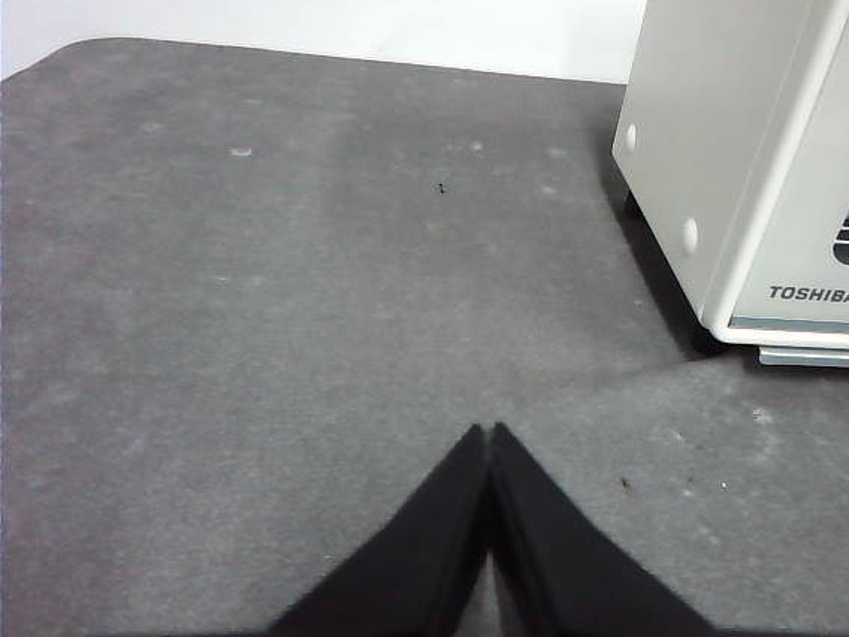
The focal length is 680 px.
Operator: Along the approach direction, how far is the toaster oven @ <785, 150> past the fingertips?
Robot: 153 millimetres
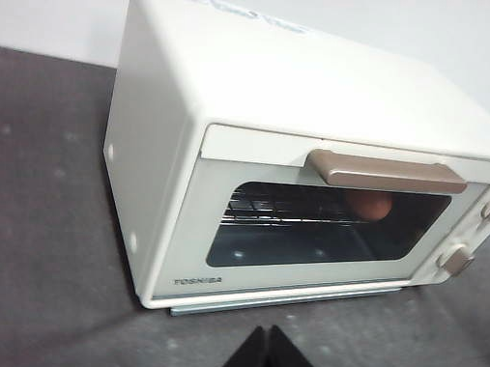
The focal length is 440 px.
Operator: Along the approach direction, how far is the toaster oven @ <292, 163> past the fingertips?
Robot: 181 millimetres
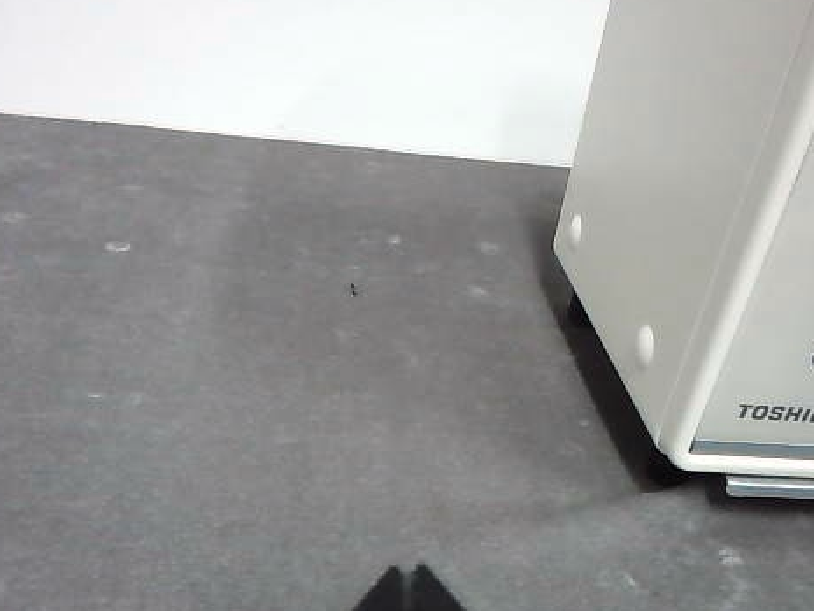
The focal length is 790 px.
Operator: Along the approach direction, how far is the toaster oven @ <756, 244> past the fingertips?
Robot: 153 millimetres
